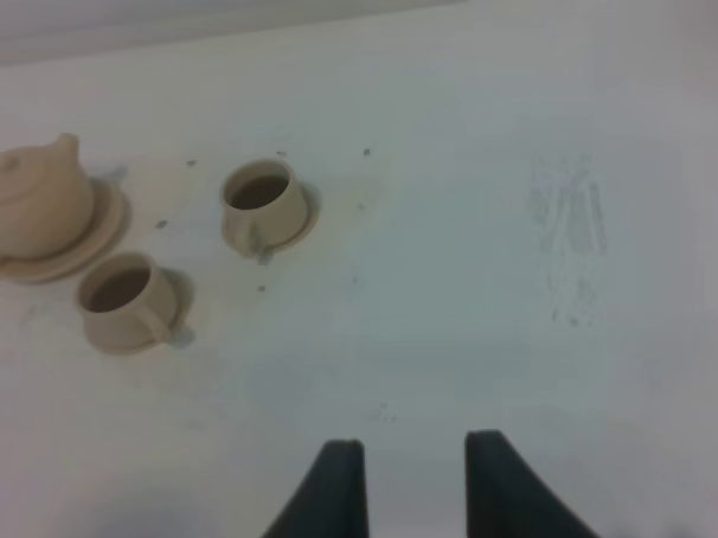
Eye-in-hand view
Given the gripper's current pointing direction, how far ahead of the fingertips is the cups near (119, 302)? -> around 35 cm
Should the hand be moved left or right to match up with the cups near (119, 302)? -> left
